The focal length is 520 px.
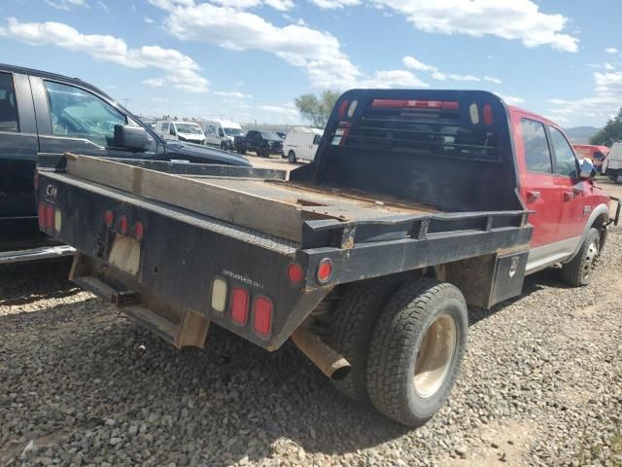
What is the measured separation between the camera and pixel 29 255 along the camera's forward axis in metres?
4.20

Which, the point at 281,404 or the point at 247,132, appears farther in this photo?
the point at 247,132

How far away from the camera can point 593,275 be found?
7.23 m

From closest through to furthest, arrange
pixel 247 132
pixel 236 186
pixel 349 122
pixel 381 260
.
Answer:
pixel 381 260 → pixel 236 186 → pixel 349 122 → pixel 247 132

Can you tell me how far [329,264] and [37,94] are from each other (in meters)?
3.73

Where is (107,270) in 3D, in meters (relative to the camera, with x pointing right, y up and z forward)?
(-1.40, -0.26, 3.59)

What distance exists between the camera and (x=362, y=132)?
5.21m

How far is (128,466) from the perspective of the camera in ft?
8.01

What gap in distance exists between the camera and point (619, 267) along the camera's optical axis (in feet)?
26.2

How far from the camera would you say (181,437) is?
2.69 m

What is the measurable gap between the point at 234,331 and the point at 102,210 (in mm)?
1263

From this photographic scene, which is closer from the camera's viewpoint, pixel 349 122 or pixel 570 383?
pixel 570 383

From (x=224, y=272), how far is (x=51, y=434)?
130 centimetres

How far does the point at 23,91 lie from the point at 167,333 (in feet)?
9.59

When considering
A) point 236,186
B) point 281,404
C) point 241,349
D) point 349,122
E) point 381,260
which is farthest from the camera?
point 349,122

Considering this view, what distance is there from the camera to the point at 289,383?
3318 millimetres

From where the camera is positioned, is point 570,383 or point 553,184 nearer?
point 570,383

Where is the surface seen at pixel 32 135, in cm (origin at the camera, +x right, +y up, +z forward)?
(-237, 83, 446)

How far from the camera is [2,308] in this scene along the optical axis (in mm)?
4262

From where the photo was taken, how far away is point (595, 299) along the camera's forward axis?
20.0 feet

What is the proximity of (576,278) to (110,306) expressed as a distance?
5309 mm

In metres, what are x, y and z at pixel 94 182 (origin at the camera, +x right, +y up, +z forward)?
(-1.43, 0.34, 3.47)

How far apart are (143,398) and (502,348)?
2857 millimetres
